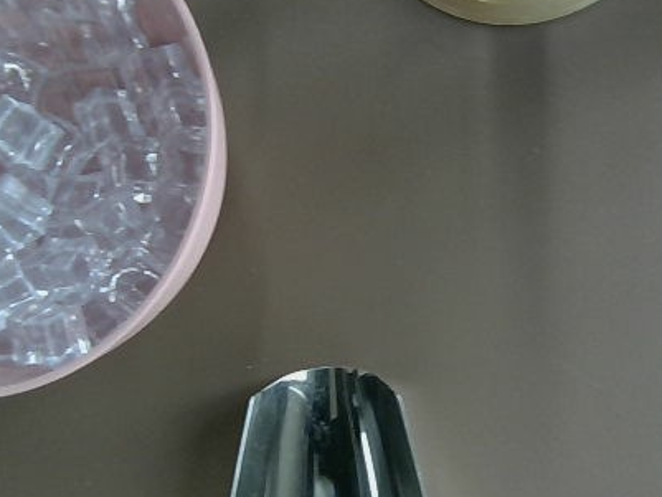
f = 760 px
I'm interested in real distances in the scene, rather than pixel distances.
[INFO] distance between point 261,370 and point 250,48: 0.159 m
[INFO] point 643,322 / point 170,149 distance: 0.224 m
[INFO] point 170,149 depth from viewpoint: 0.334 m
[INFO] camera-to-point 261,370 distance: 0.367 m
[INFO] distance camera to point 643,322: 0.340 m
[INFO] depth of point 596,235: 0.347 m
